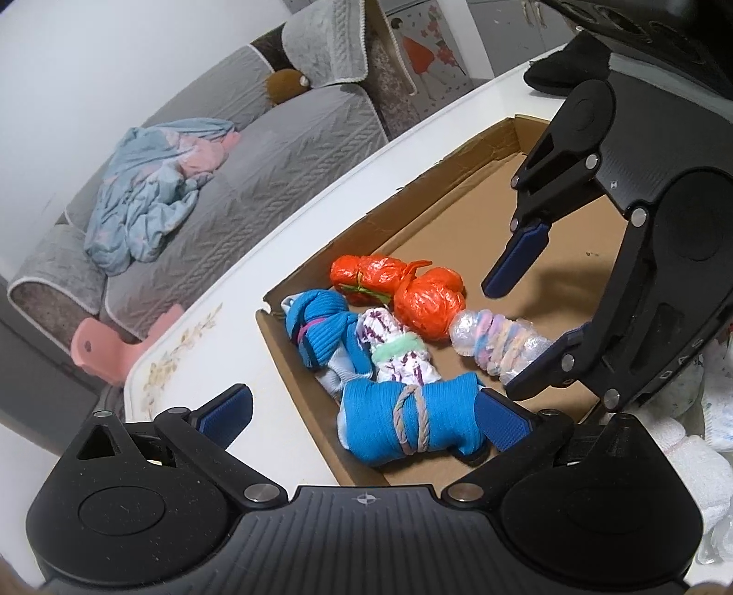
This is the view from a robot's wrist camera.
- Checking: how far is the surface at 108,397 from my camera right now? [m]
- Around 1.389 metres
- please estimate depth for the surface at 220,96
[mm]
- Around 1257 millimetres
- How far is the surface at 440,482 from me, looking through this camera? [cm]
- Around 17.8 centimetres
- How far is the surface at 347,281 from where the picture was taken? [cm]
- Around 27.3 centimetres
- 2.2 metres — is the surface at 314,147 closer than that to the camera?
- Yes
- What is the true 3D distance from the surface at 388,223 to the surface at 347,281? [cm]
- Around 7.4 centimetres
